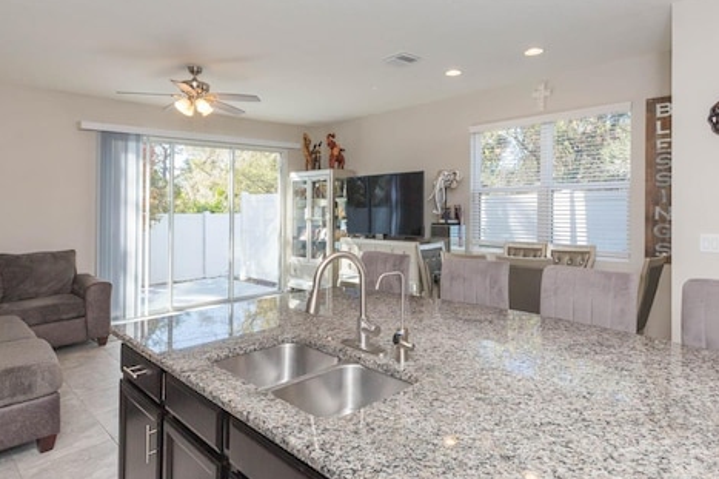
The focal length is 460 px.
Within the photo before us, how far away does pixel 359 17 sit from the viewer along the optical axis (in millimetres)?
3122

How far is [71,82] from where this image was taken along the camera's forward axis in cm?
491

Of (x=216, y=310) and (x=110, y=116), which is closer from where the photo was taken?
(x=216, y=310)

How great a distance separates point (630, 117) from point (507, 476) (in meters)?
4.02

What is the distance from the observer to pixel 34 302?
4.58m

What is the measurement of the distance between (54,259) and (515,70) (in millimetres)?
4984

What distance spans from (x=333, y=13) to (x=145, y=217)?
4010mm

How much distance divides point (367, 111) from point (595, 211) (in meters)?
3.25

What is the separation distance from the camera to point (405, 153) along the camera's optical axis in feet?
19.6

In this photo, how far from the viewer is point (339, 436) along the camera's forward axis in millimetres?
1047

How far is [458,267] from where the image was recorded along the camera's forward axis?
8.88ft

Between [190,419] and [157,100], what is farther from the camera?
[157,100]

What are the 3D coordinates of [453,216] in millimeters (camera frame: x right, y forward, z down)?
(1104, 5321, -273)

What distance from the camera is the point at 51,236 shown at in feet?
17.7

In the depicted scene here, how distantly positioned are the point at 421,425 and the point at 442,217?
4470 millimetres

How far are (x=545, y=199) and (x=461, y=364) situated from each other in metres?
3.57

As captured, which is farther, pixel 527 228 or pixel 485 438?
pixel 527 228

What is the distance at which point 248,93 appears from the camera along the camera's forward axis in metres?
5.21

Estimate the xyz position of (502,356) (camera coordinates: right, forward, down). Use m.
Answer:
(0.49, 1.55, 0.39)

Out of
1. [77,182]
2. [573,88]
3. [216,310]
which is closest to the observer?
[216,310]

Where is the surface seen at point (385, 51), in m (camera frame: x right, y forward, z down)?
(0.22, 3.79, -1.57)

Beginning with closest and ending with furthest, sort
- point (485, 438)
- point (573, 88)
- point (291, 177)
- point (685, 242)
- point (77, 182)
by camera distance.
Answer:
point (485, 438) < point (685, 242) < point (573, 88) < point (77, 182) < point (291, 177)

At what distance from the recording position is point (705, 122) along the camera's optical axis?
2.76m
